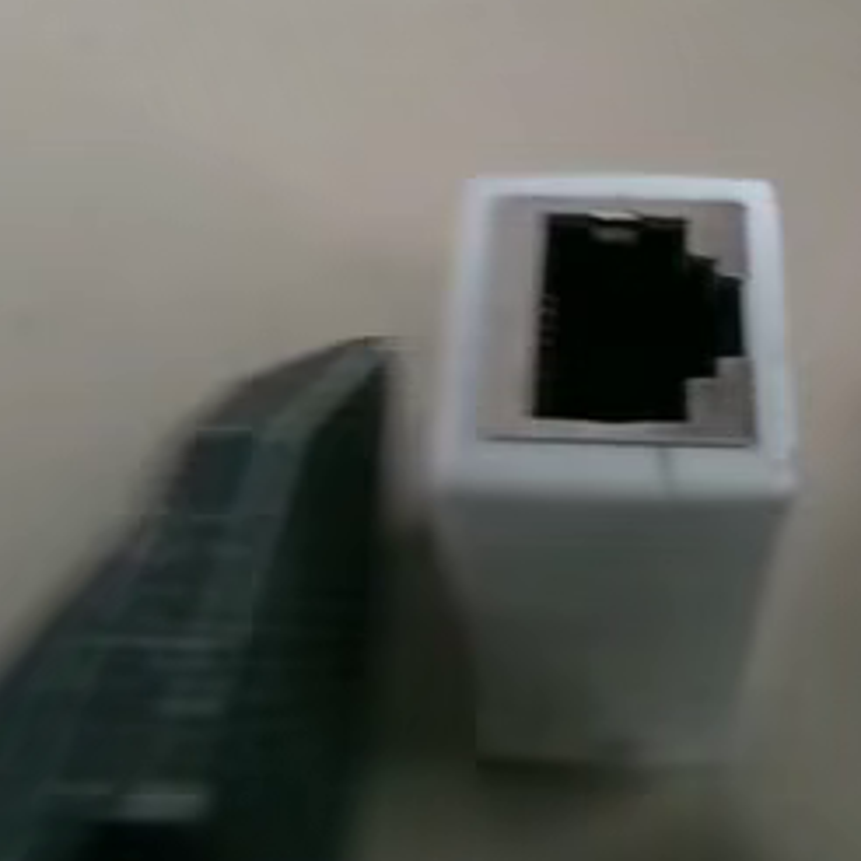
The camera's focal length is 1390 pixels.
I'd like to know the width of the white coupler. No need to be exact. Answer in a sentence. The real-world width of the white coupler is close to 18 millimeters.
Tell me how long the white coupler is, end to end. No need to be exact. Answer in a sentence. In the real world, the longest dimension of the white coupler is about 38 millimeters.
